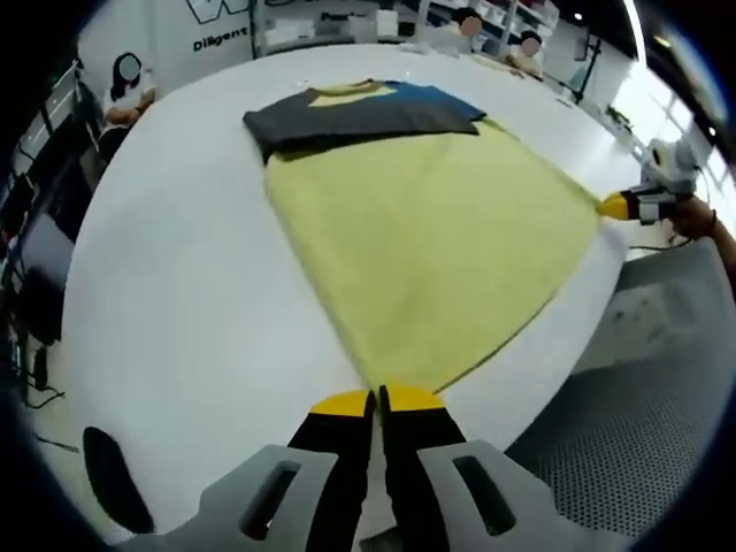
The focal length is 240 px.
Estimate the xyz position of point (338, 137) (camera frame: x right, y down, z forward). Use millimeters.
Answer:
(-37, -146, 228)

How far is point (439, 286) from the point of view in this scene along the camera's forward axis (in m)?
0.144

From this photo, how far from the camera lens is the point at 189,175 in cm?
20.2

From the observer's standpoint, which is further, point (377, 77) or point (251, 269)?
point (377, 77)

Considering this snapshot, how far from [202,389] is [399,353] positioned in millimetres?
123

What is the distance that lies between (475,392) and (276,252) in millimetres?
158

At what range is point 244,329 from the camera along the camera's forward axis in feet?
0.435

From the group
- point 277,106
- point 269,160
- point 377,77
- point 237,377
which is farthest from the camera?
point 377,77

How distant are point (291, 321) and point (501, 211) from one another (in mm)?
192

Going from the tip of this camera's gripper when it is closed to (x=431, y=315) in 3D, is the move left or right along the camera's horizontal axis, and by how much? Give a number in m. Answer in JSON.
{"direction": "right", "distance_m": 0.036}

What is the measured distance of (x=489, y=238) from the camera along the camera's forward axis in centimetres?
16.8

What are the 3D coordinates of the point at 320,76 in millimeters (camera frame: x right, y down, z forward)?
(-111, -412, 373)

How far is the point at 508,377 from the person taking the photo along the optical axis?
12.9 cm

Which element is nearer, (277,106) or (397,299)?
(397,299)

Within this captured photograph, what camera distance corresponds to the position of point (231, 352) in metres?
0.125

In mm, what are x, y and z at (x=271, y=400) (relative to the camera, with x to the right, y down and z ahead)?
(-57, 70, 115)

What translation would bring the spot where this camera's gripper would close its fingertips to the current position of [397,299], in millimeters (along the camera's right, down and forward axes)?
(16, -37, 13)

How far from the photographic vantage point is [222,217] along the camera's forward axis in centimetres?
17.3

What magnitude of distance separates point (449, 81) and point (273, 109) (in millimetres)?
429

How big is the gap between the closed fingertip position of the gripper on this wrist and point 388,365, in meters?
0.011

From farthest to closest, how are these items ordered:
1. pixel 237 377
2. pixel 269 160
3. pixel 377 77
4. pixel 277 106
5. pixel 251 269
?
1. pixel 377 77
2. pixel 277 106
3. pixel 269 160
4. pixel 251 269
5. pixel 237 377

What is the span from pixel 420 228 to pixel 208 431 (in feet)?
0.632

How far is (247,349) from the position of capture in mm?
127

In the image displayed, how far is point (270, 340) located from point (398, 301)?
3.08 inches

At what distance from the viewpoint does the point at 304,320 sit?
13.9cm

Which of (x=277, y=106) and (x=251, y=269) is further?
(x=277, y=106)

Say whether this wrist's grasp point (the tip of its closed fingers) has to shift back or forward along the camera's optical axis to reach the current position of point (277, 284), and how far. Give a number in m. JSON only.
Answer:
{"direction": "forward", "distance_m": 0.024}
